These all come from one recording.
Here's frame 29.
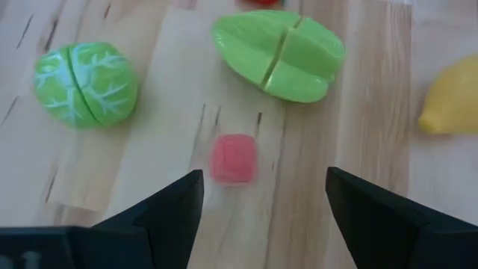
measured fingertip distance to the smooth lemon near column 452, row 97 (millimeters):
106
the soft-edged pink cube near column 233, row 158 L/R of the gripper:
left
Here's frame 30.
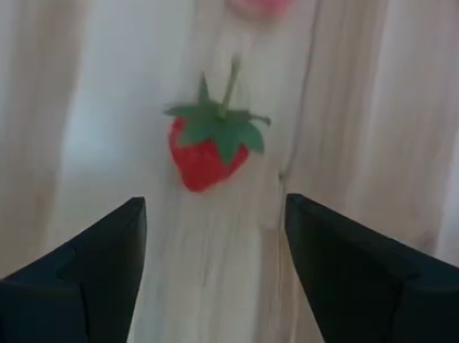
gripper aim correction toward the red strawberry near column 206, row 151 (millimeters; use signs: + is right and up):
[0, 5]
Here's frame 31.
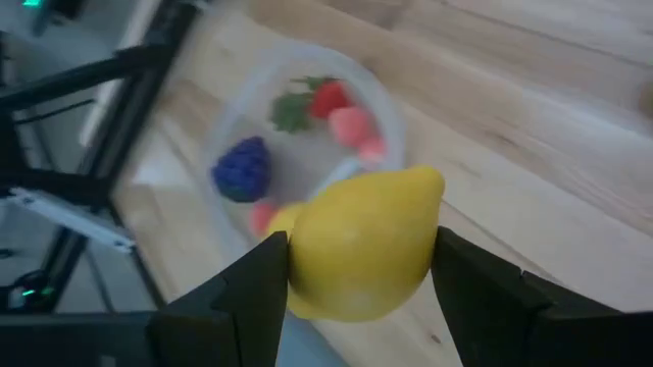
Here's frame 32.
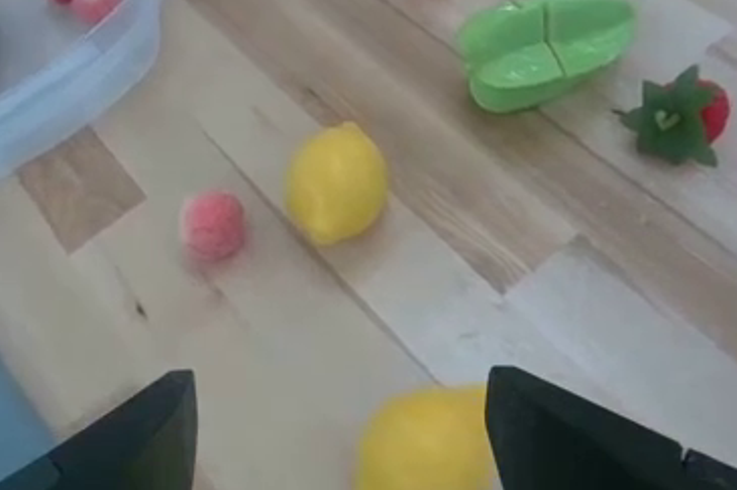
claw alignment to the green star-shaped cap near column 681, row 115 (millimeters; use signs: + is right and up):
[146, 26]
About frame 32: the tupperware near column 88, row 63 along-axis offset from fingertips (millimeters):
238
